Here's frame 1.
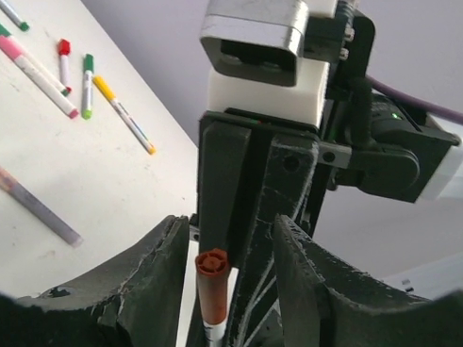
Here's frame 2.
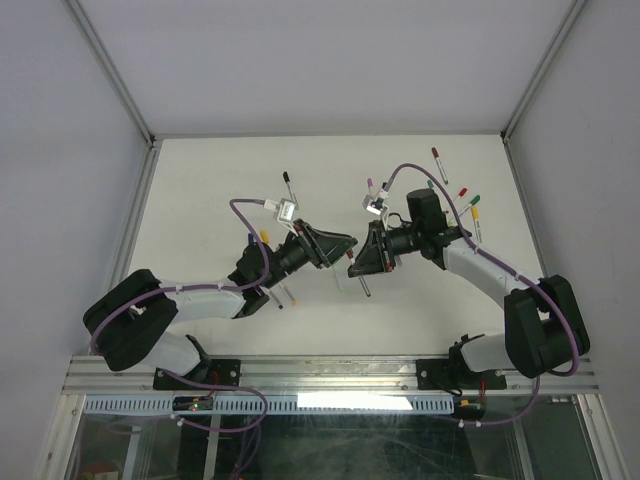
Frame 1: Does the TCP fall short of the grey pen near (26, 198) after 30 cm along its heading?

No

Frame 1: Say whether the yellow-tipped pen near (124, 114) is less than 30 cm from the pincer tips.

No

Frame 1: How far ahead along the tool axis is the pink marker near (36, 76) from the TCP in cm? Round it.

29 cm ahead.

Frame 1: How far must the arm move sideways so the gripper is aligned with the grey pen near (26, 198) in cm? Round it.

19 cm to the left, approximately.

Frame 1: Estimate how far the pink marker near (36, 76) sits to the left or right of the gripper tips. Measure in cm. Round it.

Something like 24 cm to the left.

